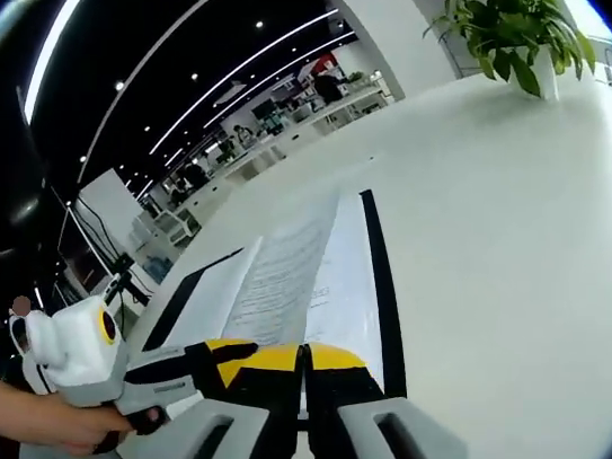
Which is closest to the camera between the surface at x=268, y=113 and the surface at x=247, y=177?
the surface at x=247, y=177
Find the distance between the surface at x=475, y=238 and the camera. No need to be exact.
18 cm
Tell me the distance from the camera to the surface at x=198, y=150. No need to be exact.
535 cm
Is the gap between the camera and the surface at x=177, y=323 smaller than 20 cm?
no
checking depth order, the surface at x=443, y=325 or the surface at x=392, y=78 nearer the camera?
the surface at x=443, y=325
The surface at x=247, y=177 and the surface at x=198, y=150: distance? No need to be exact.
324 cm
